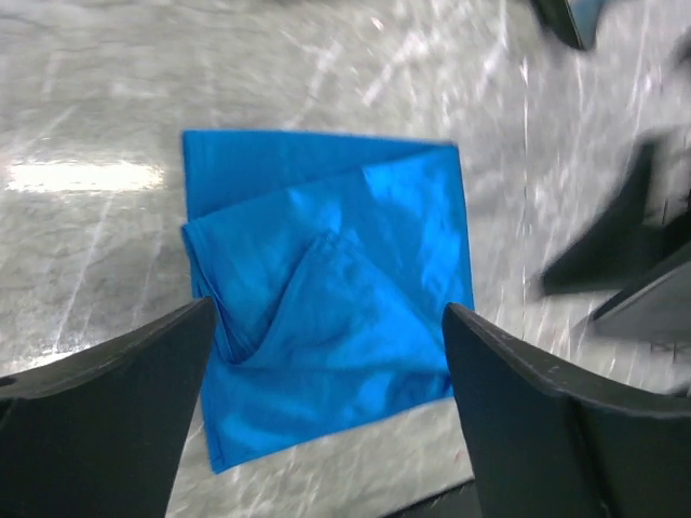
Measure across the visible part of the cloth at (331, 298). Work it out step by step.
True size ≈ 24.1 cm
Endpoints: (313, 134), (347, 429)
Apparent size = √((347 - 313)² + (429 - 134)²) = 297 px
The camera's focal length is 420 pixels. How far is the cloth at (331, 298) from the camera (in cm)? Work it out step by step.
Depth = focal length × true size / apparent size = 420 × 24.1 / 297 = 34.1 cm
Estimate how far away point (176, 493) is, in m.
0.30
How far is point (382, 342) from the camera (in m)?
0.36
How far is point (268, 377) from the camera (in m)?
0.32
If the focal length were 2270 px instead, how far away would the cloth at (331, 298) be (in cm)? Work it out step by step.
Depth = focal length × true size / apparent size = 2270 × 24.1 / 297 = 184.2 cm
